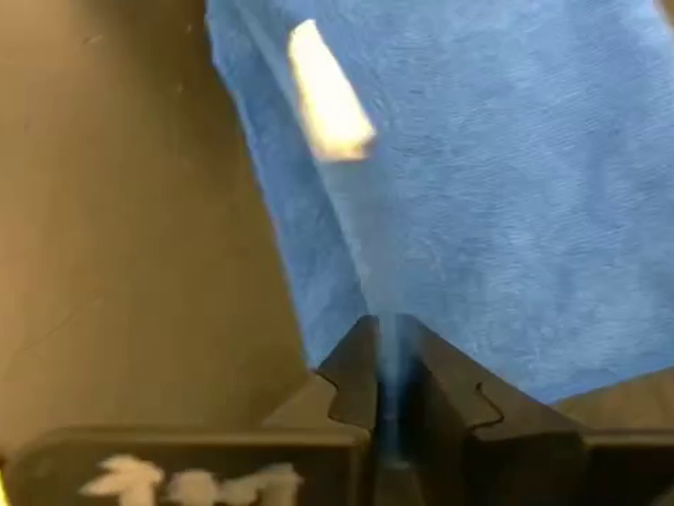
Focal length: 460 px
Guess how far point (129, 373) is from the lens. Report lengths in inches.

5.5 in

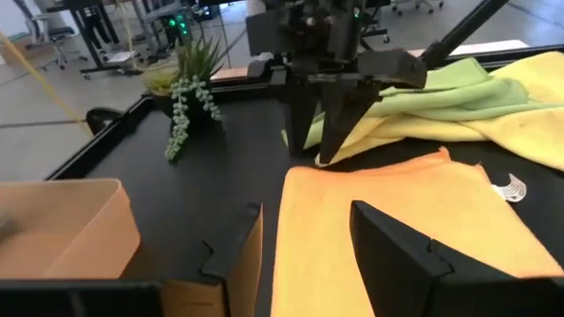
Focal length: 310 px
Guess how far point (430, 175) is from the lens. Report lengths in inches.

12.1 in

